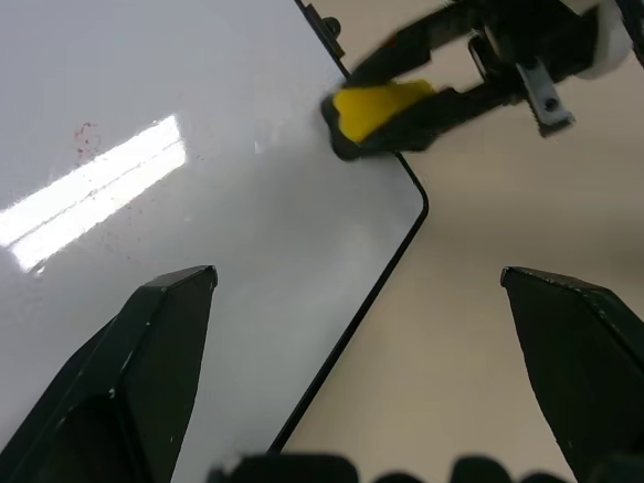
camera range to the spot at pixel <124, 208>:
15 cm
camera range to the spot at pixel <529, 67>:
17 cm
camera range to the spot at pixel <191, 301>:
9 cm
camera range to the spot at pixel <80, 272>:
14 cm
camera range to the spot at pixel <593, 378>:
7 cm
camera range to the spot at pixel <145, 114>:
16 cm
